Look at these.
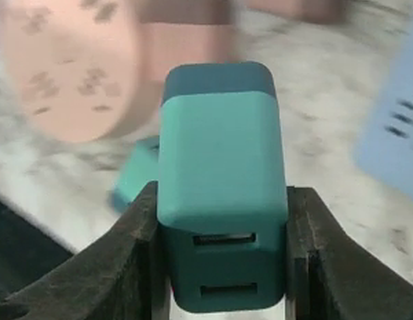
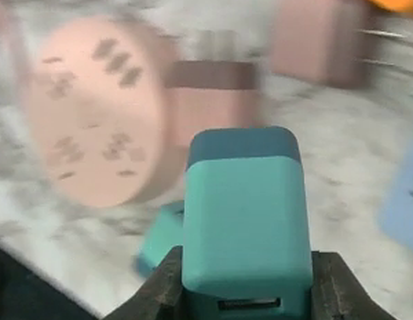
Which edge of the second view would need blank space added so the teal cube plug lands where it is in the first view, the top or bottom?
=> Bottom.
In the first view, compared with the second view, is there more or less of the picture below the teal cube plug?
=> More.
